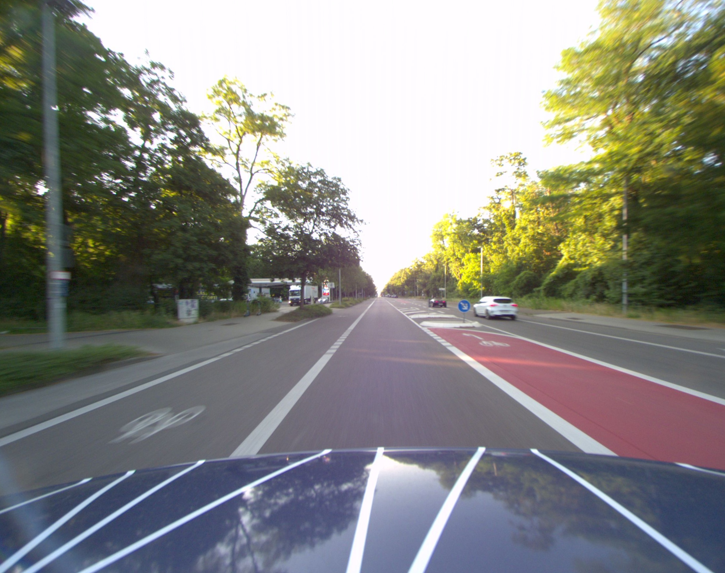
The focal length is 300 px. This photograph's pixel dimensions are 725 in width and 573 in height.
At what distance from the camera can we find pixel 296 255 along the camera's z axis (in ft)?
71.6

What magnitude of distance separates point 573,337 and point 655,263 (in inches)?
483

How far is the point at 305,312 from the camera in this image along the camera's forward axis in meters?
21.9

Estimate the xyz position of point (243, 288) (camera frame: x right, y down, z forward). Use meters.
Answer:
(-10.74, 0.22, 28.11)

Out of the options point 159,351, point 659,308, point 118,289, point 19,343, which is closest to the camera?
point 159,351

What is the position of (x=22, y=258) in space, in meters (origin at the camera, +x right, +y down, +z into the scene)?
(-28.82, -2.31, 27.57)

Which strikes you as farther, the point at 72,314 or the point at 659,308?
the point at 72,314

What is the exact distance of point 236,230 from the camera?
2137cm

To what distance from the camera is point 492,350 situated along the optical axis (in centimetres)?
808

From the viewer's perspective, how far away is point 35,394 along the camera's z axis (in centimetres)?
626

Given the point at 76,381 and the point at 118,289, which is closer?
the point at 76,381

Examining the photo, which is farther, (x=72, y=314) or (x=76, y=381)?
(x=72, y=314)

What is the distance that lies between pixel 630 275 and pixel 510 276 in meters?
20.6

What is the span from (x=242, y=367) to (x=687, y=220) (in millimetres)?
14693

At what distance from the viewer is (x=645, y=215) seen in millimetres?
11035

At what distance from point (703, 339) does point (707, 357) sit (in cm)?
373

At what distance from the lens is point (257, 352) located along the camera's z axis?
962cm

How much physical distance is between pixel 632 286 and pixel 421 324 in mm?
13148

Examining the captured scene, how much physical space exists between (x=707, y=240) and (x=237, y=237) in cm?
2294

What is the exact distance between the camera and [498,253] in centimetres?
4804

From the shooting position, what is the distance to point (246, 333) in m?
14.8

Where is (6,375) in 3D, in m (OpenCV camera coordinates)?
(-6.64, 1.68, 5.99)

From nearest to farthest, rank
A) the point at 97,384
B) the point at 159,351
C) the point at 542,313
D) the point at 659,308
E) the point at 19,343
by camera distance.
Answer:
the point at 97,384
the point at 159,351
the point at 19,343
the point at 659,308
the point at 542,313
